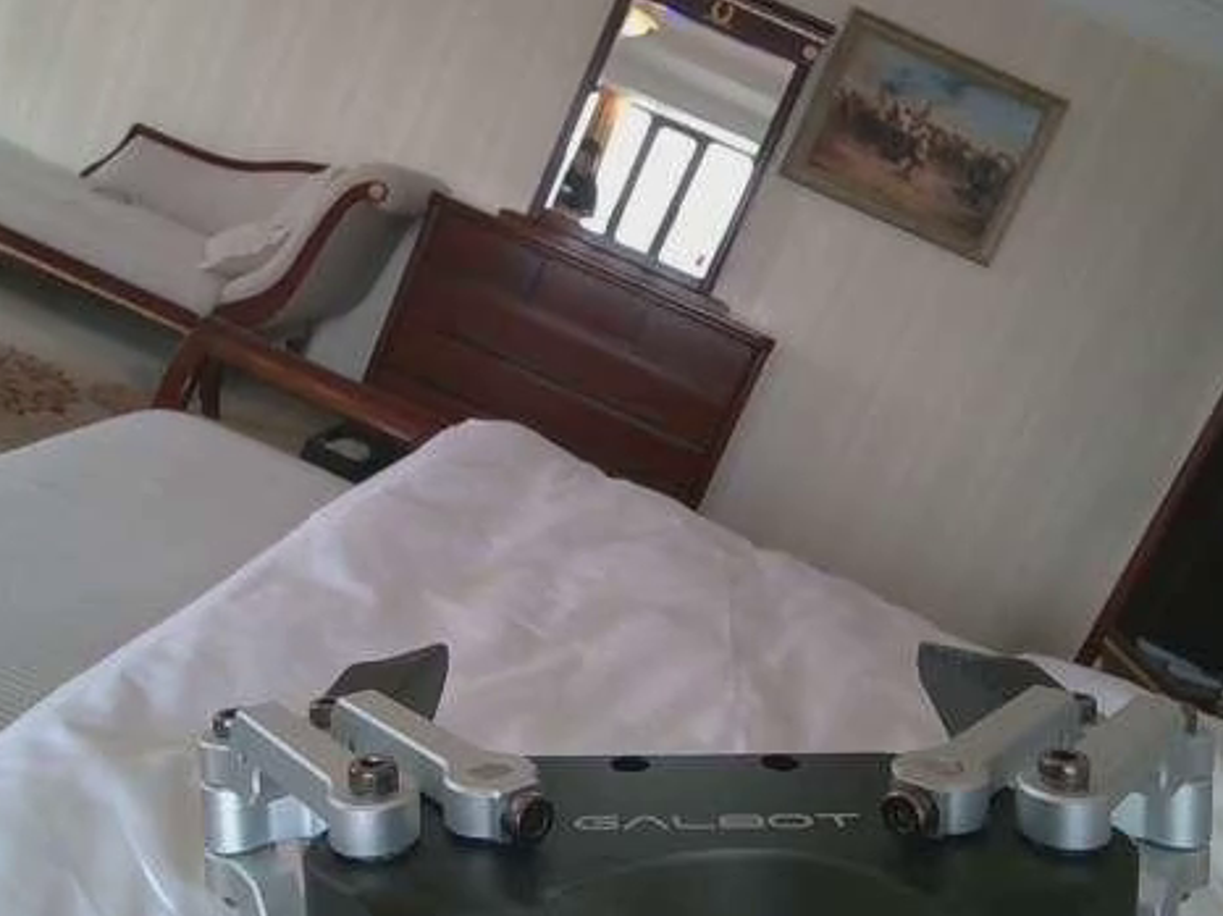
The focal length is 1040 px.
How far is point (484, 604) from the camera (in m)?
1.06
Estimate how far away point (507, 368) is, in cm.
333.0
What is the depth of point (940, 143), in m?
3.56
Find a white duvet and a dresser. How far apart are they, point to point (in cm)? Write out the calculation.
White duvet: at (32, 901), depth ≈ 46.5 cm
Dresser: at (523, 324), depth ≈ 330.1 cm
Offset across the image ≈ 55.2 cm
Depth offset = 330.1 - 46.5 = 283.6 cm
Total distance = √(offset across the image² + depth offset²) = √(55.2² + 283.6²) = 288.9 cm
